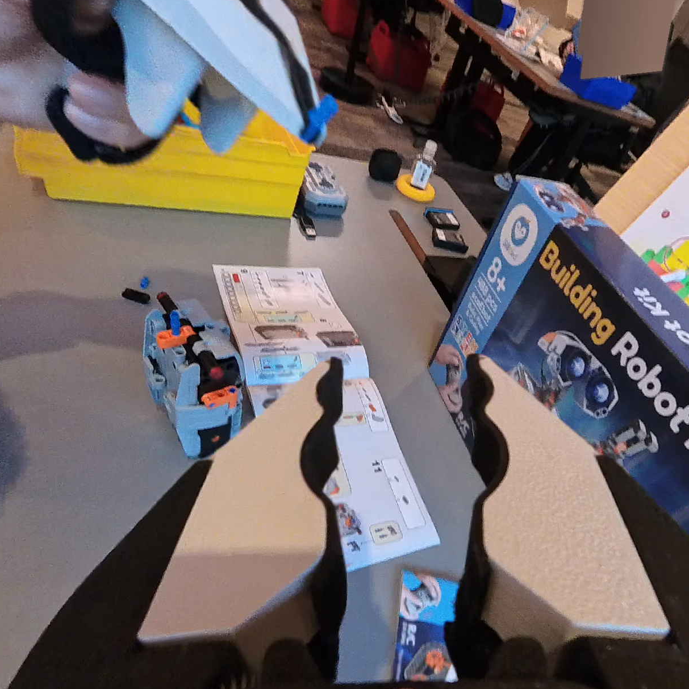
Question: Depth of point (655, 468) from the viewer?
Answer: Estimated at 24.3 cm.

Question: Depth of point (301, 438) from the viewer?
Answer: Estimated at 9.9 cm.

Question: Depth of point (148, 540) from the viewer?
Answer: Estimated at 7.8 cm.

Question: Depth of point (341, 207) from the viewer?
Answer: Estimated at 68.7 cm.

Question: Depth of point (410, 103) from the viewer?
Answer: Estimated at 354.9 cm.

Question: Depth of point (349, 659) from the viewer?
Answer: Estimated at 28.6 cm.

